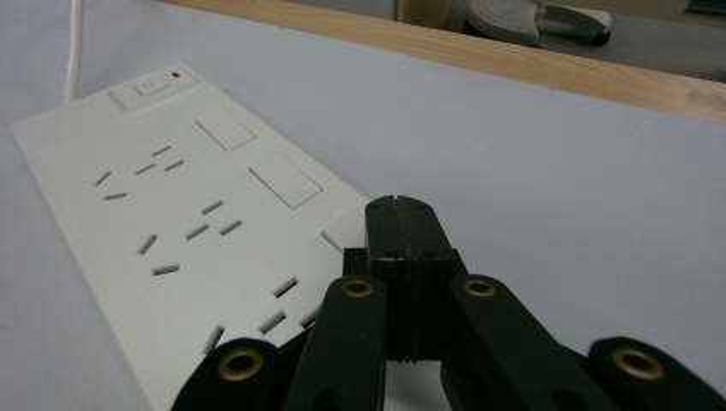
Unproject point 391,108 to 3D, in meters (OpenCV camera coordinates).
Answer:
(0.017, -0.055, 0.211)

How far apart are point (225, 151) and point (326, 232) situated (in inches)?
2.40

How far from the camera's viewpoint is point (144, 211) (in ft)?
0.426

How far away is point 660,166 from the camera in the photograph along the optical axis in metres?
0.173

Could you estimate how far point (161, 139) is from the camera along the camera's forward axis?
157 mm

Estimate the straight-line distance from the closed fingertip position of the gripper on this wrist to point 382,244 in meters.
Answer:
0.028

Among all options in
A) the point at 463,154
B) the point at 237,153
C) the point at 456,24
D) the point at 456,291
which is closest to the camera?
the point at 456,291

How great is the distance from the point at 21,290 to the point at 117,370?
0.189 ft

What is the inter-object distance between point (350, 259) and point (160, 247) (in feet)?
0.219

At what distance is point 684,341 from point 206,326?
14.7cm

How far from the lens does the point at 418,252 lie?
8.1 cm

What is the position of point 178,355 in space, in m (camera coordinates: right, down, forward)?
(-0.047, 0.039, 0.096)

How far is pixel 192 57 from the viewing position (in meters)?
0.260

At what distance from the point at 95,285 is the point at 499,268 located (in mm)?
135

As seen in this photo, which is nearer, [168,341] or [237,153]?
[168,341]

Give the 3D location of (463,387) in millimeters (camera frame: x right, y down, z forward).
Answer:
(19, 34, 69)

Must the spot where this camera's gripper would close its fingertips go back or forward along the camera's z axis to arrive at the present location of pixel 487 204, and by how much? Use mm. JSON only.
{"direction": "forward", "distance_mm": 48}

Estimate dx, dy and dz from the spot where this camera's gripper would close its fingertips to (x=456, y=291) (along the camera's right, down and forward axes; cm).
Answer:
(0.9, 0.8, -4.1)

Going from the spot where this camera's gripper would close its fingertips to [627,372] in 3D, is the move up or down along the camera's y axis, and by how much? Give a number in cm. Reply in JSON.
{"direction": "down", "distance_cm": 1.6}

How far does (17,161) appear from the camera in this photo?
0.189 m

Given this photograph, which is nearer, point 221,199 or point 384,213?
point 384,213

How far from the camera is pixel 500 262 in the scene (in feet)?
0.460

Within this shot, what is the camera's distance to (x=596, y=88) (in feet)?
0.849

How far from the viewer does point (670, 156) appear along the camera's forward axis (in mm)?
178

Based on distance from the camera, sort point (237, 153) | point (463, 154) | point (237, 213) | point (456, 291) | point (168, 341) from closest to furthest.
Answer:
point (456, 291)
point (168, 341)
point (237, 213)
point (237, 153)
point (463, 154)

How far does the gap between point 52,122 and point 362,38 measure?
0.767 ft
